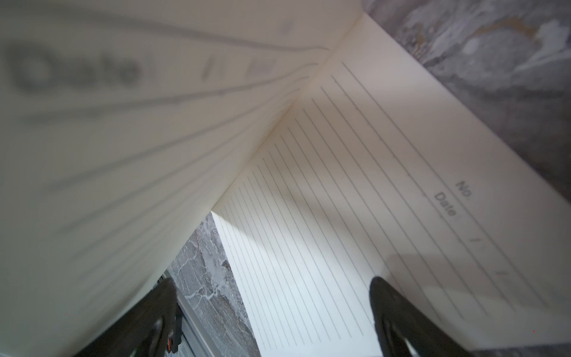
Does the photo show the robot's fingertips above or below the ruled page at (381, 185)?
below
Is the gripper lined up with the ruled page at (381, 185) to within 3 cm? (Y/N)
N
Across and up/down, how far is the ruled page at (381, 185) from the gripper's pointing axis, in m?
right 0.053 m and up 0.039 m
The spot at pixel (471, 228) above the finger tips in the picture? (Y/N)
Y
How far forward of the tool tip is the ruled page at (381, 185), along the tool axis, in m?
0.026 m
